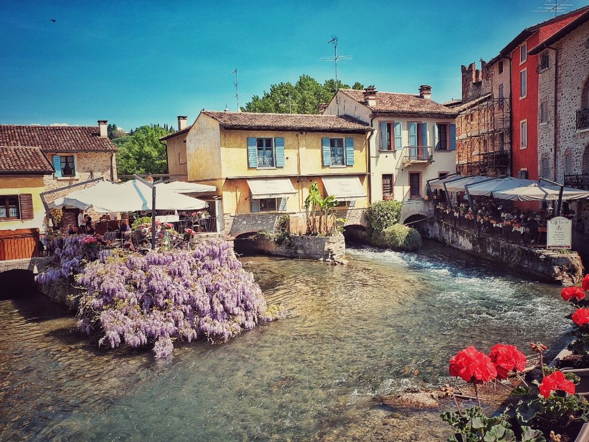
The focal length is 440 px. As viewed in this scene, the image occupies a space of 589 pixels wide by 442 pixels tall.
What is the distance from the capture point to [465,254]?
20422 mm

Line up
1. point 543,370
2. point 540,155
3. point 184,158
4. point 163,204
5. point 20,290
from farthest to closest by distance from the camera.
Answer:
point 184,158, point 540,155, point 20,290, point 163,204, point 543,370

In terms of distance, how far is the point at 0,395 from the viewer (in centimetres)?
823

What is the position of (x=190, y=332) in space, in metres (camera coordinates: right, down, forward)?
(-2.46, 2.64, 10.44)

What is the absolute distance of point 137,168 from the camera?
130 ft

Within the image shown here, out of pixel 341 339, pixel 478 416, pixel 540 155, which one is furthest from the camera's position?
pixel 540 155

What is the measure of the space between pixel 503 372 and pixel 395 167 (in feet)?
72.1

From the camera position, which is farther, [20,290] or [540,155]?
[540,155]

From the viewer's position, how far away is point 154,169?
3934 centimetres

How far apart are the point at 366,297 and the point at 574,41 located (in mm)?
13831

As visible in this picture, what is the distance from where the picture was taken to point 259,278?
17.1 m

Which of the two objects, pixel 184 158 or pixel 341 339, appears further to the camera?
pixel 184 158

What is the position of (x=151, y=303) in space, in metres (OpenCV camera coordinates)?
(-3.47, 2.00, 10.73)

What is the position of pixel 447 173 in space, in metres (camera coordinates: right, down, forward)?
(9.18, -2.86, 26.08)

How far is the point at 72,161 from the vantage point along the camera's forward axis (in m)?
26.5

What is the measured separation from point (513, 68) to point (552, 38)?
17.8 feet

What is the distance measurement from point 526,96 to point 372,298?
1527cm

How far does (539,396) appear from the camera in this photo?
430 cm

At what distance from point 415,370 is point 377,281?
7.69 m

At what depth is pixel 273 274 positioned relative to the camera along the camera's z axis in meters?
17.8

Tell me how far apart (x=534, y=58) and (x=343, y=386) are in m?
20.3

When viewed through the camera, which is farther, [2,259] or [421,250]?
[421,250]

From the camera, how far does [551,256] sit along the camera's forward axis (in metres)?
14.6
